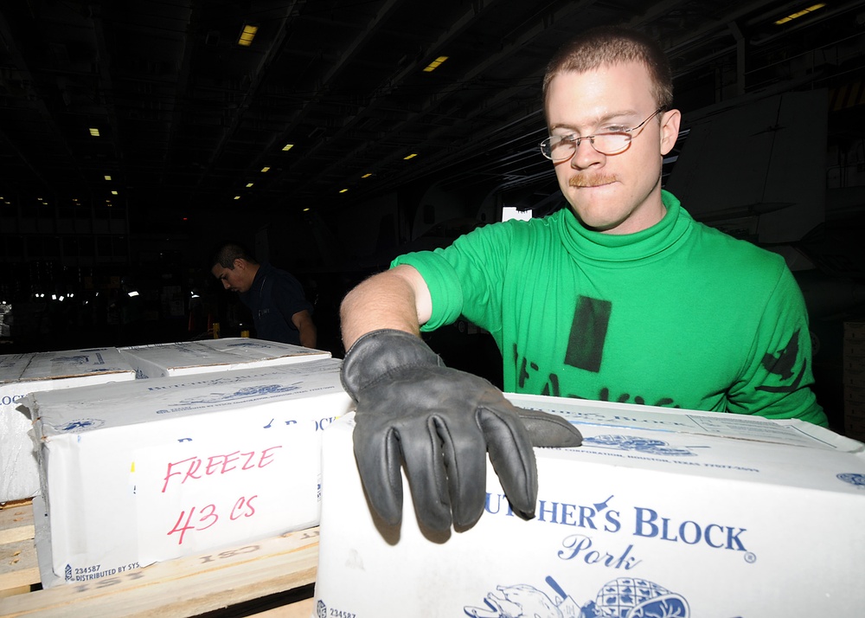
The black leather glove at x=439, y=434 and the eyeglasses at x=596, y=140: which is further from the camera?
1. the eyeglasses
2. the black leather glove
1. the eyeglasses
